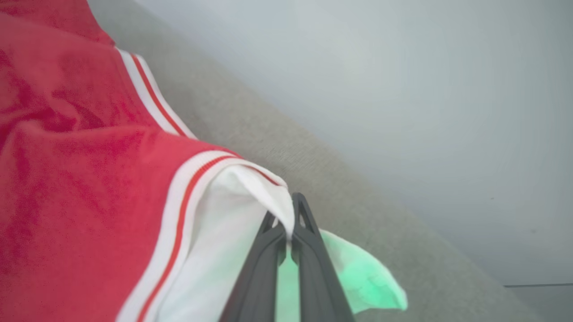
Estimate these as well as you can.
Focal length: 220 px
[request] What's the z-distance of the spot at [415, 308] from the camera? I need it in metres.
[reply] 0.163 m
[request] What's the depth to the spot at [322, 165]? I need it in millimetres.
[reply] 210 mm
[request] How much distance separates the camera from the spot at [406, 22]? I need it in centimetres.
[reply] 20.5 cm
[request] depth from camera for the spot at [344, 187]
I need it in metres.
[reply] 0.203 m
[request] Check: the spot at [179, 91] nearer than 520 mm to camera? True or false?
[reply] true
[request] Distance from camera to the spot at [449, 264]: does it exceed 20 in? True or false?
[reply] false
